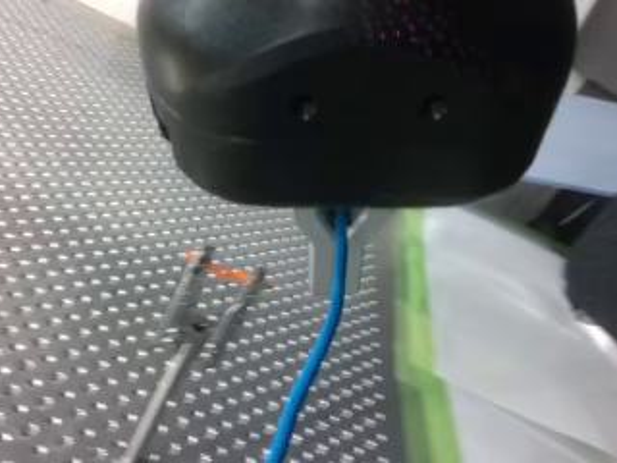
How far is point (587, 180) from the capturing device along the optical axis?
34.15 inches

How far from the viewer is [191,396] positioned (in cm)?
39.3

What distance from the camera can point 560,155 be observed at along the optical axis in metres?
0.930

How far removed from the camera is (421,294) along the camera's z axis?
2.076 ft

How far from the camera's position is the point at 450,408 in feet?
1.663

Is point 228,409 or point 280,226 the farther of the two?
point 280,226

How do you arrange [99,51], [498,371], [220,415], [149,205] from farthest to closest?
1. [99,51]
2. [498,371]
3. [149,205]
4. [220,415]

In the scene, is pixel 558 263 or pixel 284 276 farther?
pixel 558 263

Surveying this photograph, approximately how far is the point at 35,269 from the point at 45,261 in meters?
0.014

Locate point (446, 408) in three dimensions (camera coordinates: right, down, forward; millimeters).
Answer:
(119, 152, 505)

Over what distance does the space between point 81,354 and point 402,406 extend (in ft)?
0.837

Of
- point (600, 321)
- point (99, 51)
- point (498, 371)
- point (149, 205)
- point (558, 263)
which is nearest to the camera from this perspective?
point (149, 205)

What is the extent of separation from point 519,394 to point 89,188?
0.452 m

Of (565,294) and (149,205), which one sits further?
(565,294)

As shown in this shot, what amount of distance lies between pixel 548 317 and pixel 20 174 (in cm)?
65.1

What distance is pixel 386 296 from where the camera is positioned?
0.600 m

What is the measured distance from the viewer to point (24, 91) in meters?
0.586

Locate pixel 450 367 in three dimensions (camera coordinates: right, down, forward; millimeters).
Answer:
(134, 129, 555)

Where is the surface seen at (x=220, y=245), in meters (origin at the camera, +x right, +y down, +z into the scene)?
(-0.081, 0.013, 0.537)

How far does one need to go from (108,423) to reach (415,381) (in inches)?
10.65

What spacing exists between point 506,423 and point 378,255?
0.218m

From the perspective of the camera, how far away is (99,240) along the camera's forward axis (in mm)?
470

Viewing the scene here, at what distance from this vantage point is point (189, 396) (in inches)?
15.47
